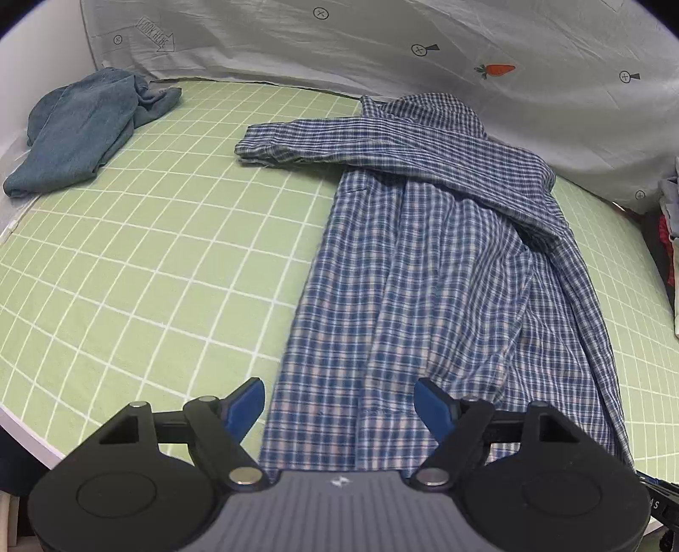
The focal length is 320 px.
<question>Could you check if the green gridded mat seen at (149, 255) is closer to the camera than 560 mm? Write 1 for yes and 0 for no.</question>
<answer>1</answer>
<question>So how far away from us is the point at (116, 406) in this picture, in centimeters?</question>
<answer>~18.3 cm</answer>
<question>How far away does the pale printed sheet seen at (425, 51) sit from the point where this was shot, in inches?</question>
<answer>~15.8 in</answer>
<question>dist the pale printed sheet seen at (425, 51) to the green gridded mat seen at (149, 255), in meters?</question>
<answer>~0.536 m</answer>
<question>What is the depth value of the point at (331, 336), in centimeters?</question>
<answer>~22.5 cm</answer>
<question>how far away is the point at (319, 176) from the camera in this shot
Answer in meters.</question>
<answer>~0.341 m</answer>
